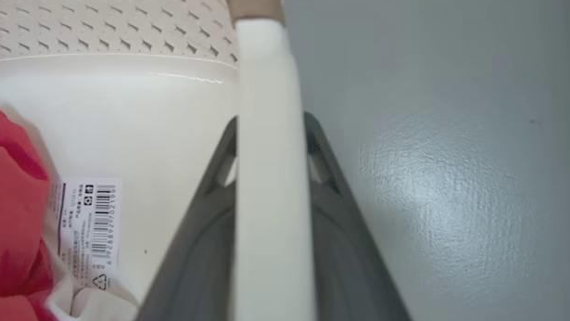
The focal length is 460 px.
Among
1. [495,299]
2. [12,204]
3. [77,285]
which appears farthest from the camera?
[495,299]

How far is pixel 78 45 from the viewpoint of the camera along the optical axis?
8.58 inches

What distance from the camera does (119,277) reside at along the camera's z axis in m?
0.224

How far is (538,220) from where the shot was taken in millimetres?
292

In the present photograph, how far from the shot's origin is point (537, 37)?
0.296 meters

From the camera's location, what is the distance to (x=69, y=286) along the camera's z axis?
203mm

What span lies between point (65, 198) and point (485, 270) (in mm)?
247

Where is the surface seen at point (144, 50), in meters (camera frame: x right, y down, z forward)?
(-0.070, -0.054, 0.216)

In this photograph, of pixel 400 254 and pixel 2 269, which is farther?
pixel 400 254

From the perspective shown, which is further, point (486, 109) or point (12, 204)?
point (486, 109)

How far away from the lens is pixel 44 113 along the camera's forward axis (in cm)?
23.4

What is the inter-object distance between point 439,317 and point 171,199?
18.3cm

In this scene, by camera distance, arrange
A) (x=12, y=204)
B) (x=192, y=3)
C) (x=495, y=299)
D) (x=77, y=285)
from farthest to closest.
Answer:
(x=495, y=299) > (x=77, y=285) > (x=12, y=204) > (x=192, y=3)

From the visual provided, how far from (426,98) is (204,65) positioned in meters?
0.159

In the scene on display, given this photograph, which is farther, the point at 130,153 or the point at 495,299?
the point at 495,299

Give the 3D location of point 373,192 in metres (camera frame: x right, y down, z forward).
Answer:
(0.057, 0.020, 0.307)

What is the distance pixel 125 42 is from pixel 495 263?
0.251 meters

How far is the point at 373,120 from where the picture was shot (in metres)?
0.310

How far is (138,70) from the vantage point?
22.8cm

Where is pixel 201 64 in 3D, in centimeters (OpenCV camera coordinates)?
(-4.1, -4.7, 21.8)

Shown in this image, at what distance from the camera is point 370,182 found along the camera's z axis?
1.010ft

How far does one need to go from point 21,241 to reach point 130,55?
0.098 m

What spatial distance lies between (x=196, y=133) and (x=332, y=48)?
13.5 centimetres
